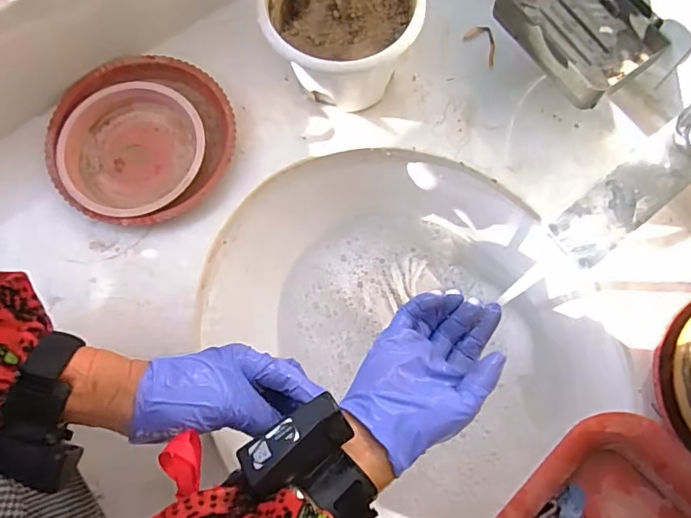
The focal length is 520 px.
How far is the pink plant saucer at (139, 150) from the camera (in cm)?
48.9
